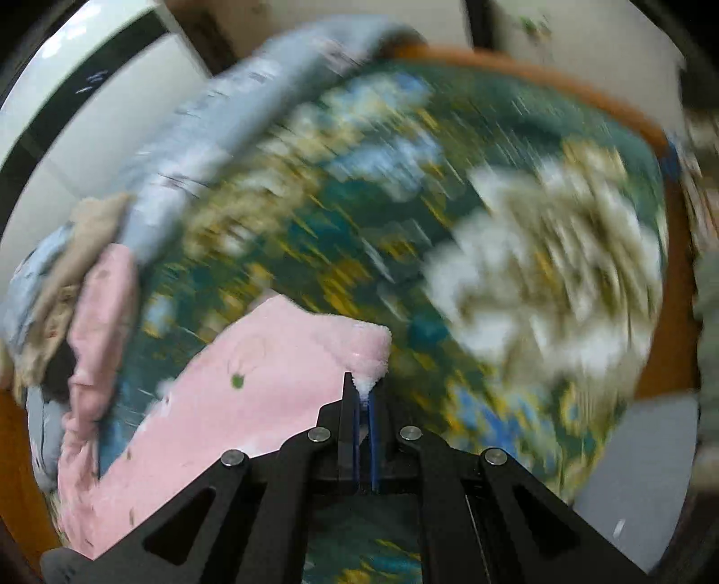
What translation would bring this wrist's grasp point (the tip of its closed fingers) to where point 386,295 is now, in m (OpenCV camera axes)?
(0.021, -0.046, 0.089)

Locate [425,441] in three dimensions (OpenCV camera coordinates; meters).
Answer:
(0.020, 0.040, 0.073)

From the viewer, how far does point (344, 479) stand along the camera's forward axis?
64mm

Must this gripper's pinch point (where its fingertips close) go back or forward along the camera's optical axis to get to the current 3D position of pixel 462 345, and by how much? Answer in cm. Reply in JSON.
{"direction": "forward", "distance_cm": 5.7}

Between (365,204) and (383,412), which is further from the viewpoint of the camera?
(365,204)

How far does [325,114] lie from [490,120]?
0.28 meters

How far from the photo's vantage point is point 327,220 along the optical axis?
0.27 metres

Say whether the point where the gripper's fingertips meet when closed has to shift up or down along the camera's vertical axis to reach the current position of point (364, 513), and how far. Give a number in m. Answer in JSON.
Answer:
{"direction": "down", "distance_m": 0.110}

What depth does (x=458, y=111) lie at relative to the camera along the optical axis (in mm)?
304

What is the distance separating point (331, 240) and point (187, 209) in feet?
0.95

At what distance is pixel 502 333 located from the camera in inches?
7.12

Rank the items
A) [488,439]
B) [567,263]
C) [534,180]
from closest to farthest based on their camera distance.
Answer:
[488,439] < [567,263] < [534,180]

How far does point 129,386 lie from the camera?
284 millimetres

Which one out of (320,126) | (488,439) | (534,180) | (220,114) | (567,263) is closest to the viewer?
(488,439)

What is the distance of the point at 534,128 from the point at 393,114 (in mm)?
207

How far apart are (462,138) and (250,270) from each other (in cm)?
29.7

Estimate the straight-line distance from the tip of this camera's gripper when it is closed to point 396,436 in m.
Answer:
0.05

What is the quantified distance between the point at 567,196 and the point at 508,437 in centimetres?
24.3

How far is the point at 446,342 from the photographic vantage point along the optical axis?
0.19m

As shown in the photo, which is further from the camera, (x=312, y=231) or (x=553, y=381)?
(x=312, y=231)

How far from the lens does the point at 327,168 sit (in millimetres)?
316

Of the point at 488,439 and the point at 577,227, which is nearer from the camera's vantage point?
the point at 488,439

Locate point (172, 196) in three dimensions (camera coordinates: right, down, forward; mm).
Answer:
(-307, -184, 354)

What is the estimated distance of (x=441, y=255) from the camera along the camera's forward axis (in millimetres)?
219

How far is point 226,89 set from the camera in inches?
23.83

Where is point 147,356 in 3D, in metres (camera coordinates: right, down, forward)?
(-0.285, 0.066, 0.289)

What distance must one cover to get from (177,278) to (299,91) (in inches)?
15.98
